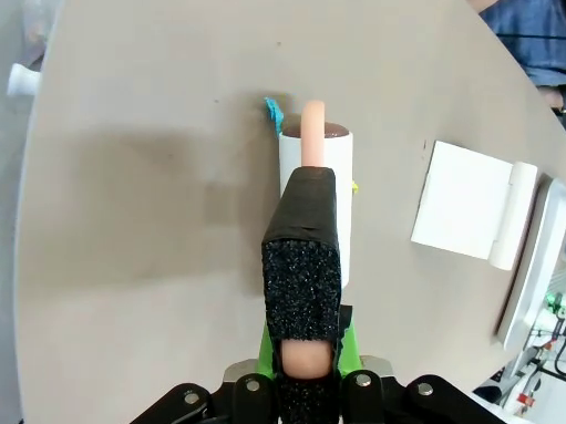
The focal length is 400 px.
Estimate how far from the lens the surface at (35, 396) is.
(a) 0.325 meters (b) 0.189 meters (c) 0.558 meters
(b) 0.189 meters
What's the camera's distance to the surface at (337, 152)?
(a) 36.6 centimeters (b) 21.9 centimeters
(b) 21.9 centimeters
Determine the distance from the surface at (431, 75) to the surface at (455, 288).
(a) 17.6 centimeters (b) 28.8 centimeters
(b) 28.8 centimeters
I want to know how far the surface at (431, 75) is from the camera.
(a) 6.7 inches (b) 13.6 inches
(b) 13.6 inches
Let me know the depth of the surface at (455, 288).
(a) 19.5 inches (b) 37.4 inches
(a) 19.5 inches
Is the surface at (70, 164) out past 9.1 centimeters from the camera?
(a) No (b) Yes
(b) Yes
